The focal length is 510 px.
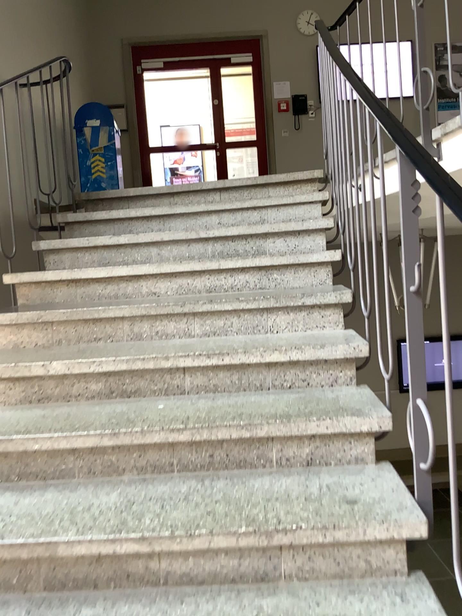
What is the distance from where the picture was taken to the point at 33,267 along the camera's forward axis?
3092 millimetres

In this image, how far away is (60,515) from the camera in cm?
137

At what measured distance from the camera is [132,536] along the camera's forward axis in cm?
128

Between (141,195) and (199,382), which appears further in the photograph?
(141,195)

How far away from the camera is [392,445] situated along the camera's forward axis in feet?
5.22

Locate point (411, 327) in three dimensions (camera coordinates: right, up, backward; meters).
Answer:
(0.46, -0.07, -1.30)

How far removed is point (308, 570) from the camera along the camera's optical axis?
4.08ft

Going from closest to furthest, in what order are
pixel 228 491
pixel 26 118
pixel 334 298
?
1. pixel 228 491
2. pixel 334 298
3. pixel 26 118

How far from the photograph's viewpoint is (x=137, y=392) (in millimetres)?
1840

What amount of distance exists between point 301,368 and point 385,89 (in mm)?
1633

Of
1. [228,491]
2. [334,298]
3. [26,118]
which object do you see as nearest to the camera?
[228,491]

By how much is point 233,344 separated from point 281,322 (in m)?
0.29

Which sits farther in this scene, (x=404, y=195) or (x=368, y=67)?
(x=368, y=67)

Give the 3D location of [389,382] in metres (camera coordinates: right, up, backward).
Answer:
(0.50, -0.25, -1.60)

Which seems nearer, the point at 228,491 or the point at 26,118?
the point at 228,491

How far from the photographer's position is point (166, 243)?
2.66 metres

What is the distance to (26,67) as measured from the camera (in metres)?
3.67

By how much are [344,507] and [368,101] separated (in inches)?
38.3

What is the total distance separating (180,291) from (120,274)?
37 cm

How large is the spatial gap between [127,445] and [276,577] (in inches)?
23.3

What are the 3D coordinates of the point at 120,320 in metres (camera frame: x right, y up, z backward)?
(-0.47, -0.08, -2.20)

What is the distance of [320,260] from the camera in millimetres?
2430

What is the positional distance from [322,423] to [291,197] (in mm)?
1832
